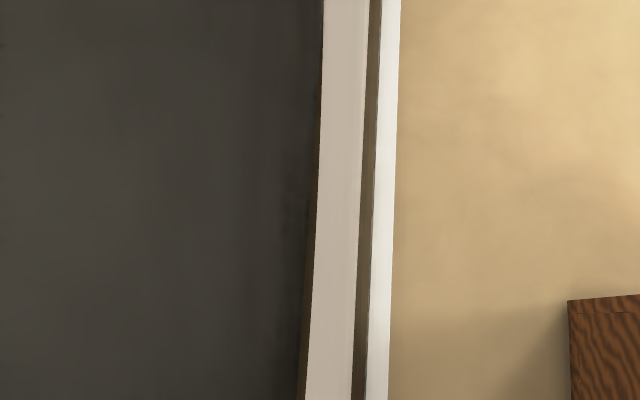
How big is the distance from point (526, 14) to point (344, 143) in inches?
47.76

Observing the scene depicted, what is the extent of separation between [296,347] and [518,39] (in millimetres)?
767

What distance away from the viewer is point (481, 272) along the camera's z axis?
100.2 centimetres

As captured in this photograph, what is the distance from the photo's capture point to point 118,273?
0.226 m

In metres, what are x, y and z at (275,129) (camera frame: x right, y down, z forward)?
(-0.051, -0.081, 0.607)

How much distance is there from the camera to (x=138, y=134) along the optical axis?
23.9 centimetres

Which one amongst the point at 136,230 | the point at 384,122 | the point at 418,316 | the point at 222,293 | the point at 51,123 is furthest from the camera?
the point at 418,316

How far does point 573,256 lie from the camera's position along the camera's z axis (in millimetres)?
997

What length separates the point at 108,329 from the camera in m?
0.219

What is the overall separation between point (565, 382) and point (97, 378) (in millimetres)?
944

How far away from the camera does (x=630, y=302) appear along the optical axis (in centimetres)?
75.2

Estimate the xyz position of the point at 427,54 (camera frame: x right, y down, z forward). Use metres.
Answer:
(0.225, -0.304, 1.106)

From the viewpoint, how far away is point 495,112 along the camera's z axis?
106.9 centimetres

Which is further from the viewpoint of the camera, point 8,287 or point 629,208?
point 629,208

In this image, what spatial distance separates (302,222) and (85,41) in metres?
0.756

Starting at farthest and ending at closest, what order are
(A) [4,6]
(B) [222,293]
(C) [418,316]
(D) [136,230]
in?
(C) [418,316], (B) [222,293], (D) [136,230], (A) [4,6]

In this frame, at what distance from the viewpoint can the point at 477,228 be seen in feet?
3.348

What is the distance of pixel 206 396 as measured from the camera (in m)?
0.371

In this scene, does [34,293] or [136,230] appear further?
[136,230]

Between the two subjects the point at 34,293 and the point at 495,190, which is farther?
the point at 495,190

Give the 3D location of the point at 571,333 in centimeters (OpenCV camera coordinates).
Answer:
(45.3, 24.0, 95.2)

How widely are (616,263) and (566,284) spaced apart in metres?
0.102
